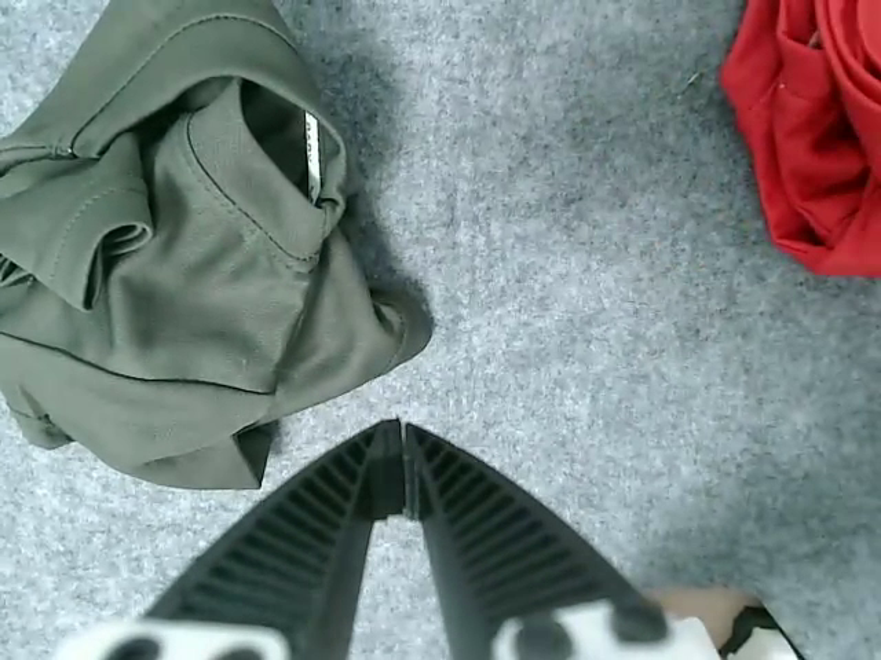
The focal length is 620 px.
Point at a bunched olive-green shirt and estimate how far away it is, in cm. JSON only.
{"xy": [181, 261], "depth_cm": 18.7}
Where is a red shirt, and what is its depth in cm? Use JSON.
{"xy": [805, 138], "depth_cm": 18.3}
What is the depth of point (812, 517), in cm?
23.7
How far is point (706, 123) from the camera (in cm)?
21.1
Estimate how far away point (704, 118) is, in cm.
21.1
